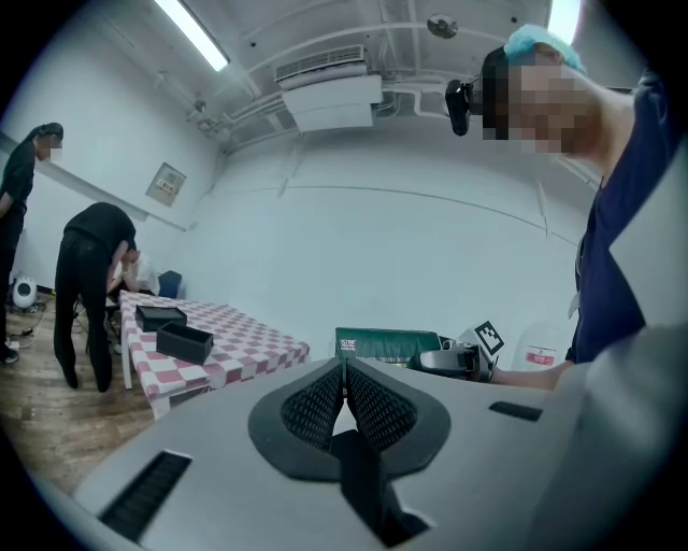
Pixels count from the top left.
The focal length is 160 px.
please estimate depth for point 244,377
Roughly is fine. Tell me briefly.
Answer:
59 centimeters or so.
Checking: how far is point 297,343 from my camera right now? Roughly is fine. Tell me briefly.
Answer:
The camera is 111 centimeters from point 297,343.
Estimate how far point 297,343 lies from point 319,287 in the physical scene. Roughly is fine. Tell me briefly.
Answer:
45 centimeters
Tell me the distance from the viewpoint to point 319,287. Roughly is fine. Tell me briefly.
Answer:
Close to 124 centimeters.
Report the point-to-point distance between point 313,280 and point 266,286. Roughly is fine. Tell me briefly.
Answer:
About 48 centimeters apart.
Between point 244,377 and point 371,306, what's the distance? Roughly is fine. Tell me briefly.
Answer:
The distance is about 87 centimeters.
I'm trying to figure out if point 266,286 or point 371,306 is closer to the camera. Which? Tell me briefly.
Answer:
Point 371,306 is closer.
